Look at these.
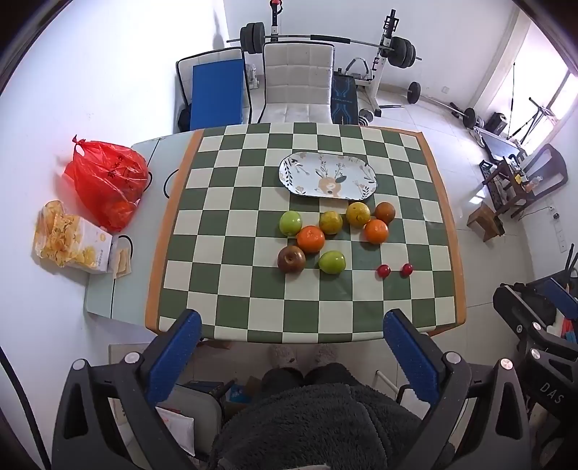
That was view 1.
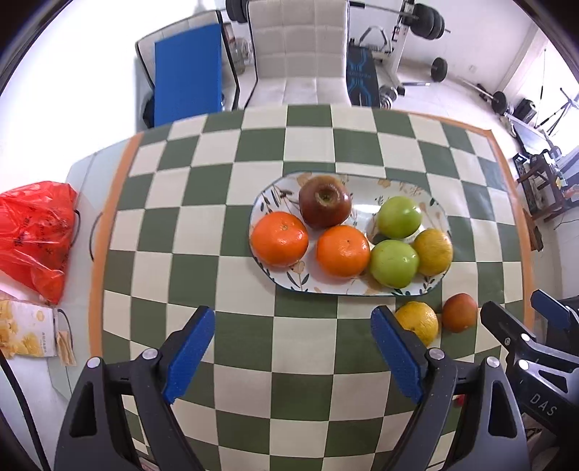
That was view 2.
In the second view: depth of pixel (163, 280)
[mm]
I'd estimate 285mm.
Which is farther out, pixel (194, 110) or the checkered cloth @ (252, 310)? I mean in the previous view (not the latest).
Pixel (194, 110).
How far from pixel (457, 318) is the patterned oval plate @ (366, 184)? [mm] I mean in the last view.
Close to 215mm.
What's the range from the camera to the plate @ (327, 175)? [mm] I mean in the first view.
Roughly 595mm.
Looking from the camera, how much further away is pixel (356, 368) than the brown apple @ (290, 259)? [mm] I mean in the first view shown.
Looks like 560mm.
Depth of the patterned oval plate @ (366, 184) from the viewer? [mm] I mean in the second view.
I'd estimate 281mm.
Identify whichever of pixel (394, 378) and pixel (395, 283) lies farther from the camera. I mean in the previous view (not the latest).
Probably pixel (394, 378).
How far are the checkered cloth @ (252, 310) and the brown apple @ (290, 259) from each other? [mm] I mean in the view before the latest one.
That's roughly 148mm.
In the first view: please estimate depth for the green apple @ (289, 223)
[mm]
Around 500mm.
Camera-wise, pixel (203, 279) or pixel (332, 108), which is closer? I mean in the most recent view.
Pixel (203, 279) is in front.
